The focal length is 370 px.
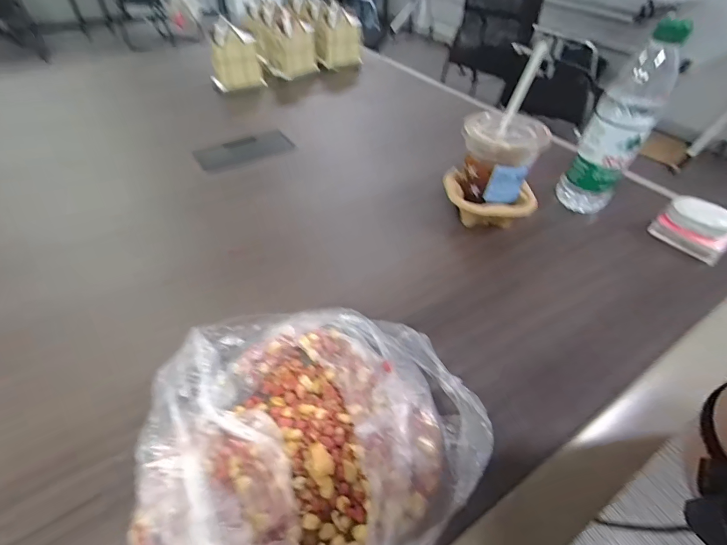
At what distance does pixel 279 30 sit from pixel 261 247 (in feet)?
1.68

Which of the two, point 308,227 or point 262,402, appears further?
point 308,227

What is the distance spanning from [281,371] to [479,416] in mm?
174

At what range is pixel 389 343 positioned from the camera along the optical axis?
349 mm

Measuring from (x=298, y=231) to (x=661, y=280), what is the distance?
0.78 m

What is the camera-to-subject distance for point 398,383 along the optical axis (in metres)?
0.31

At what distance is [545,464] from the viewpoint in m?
0.33

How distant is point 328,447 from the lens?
0.921 ft

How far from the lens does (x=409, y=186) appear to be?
105.9cm

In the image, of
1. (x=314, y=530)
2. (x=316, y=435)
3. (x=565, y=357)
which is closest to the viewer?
(x=314, y=530)

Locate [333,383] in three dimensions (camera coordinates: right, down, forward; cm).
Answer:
(-2.7, 9.9, 32.8)

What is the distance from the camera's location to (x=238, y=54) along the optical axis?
75.2 cm

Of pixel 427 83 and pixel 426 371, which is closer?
pixel 426 371

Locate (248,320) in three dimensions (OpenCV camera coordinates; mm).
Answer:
(-118, 49, 370)

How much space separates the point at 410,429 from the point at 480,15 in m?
2.54

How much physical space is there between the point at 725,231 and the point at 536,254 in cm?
22.5

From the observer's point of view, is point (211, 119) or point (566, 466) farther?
point (211, 119)

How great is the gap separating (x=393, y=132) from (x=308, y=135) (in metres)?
0.23

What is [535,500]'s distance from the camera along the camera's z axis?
33.9 cm

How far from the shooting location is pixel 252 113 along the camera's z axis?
830 mm

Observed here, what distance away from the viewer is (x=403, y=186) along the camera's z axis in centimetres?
106.7

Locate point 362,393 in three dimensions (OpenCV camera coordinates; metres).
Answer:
(-0.002, 0.100, 0.305)

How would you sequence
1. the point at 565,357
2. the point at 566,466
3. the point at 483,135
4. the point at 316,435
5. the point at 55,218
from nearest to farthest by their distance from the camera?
1. the point at 316,435
2. the point at 566,466
3. the point at 565,357
4. the point at 483,135
5. the point at 55,218
